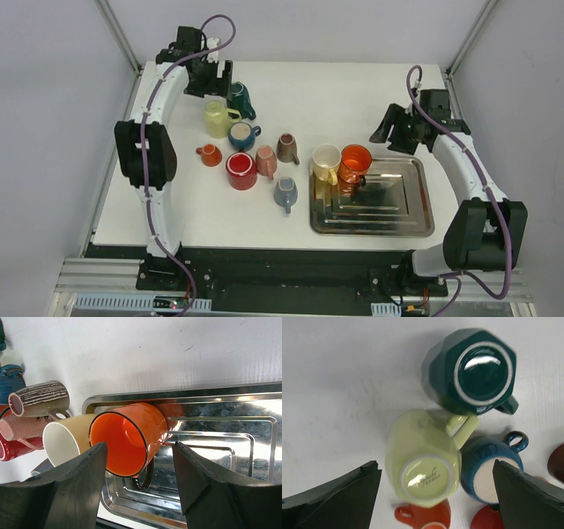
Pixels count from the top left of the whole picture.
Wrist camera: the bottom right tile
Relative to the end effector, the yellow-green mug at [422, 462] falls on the left.
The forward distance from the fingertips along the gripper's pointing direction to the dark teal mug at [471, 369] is six centimetres.
